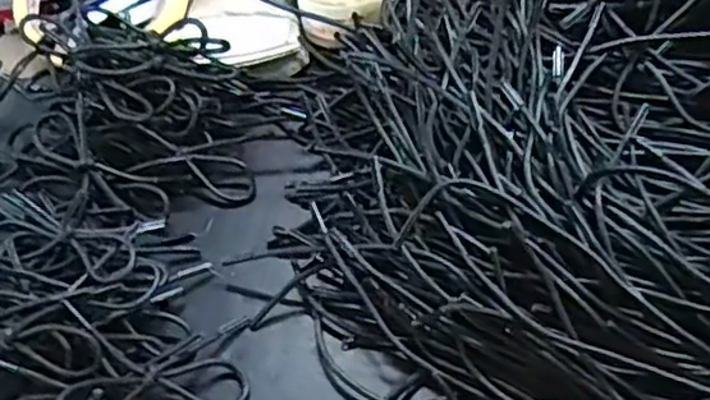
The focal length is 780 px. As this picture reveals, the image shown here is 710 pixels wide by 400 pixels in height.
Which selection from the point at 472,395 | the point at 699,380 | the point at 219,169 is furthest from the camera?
the point at 219,169

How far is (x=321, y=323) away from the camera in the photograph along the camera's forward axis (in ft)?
1.052

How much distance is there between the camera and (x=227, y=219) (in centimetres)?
35.5

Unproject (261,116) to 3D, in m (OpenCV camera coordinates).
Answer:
(-0.046, -0.041, 0.388)

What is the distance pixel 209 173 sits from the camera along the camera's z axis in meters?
0.368

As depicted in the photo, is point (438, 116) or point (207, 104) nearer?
point (438, 116)

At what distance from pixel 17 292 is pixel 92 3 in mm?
167

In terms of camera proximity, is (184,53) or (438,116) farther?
(184,53)

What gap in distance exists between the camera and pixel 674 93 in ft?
1.086

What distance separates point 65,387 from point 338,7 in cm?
22.1

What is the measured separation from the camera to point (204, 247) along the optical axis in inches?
13.60

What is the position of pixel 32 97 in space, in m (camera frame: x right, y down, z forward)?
(-0.151, -0.048, 0.371)

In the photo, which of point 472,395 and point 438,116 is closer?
point 472,395

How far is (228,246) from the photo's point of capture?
34.7 cm

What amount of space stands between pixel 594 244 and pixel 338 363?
0.109 m

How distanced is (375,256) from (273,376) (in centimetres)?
6.2

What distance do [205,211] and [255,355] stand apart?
0.077 meters

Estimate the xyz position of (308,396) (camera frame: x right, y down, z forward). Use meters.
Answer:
(-0.018, 0.076, 0.303)

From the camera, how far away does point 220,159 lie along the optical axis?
0.368 metres

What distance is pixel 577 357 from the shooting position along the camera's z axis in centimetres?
27.4

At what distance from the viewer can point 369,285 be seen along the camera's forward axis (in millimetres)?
309

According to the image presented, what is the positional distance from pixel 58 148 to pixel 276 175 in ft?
0.346

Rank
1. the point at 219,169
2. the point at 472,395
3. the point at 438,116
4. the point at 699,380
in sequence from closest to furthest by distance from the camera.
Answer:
the point at 699,380 → the point at 472,395 → the point at 438,116 → the point at 219,169
